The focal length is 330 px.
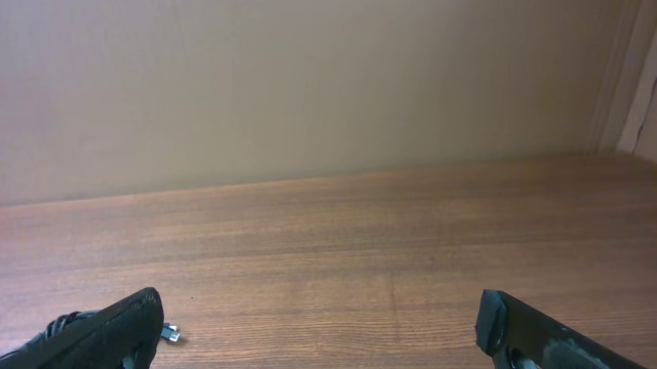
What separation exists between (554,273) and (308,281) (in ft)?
0.857

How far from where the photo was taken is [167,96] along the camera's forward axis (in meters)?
0.581

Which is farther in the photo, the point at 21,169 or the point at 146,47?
the point at 21,169

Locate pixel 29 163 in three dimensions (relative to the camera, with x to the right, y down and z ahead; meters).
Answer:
(-0.571, -0.039, 0.636)

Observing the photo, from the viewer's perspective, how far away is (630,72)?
556 mm

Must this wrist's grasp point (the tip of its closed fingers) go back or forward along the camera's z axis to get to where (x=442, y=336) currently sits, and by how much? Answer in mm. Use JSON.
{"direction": "forward", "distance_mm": 197}

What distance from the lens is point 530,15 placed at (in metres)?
0.521

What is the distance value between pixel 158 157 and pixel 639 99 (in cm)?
86.4

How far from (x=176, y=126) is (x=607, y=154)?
30.52 inches

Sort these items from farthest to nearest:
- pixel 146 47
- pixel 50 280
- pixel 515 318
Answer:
1. pixel 146 47
2. pixel 50 280
3. pixel 515 318

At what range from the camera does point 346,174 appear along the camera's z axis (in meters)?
0.622

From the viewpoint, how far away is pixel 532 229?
0.415 meters

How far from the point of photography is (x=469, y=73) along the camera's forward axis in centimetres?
56.0

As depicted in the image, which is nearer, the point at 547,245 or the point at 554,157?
the point at 547,245

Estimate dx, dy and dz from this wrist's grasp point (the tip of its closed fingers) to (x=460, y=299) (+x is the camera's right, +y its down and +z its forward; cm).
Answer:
(13.4, 8.0, 23.3)

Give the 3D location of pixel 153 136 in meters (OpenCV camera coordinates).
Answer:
(-0.318, -0.087, 0.613)

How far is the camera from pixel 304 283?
373 millimetres

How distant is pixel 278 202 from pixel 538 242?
0.369 metres

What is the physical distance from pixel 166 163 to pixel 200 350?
1.396 ft

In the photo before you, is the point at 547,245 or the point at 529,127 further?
the point at 529,127

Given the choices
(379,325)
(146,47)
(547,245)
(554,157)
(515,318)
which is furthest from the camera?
(554,157)

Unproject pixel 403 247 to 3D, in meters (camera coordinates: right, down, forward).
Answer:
(0.097, 0.079, 0.411)

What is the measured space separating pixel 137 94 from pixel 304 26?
0.316 metres

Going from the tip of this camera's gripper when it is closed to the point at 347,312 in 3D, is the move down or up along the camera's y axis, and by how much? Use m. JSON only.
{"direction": "down", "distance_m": 0.092}

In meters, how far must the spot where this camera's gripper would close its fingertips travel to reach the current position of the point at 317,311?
0.256

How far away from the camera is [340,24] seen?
20.82 inches

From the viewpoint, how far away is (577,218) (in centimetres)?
42.5
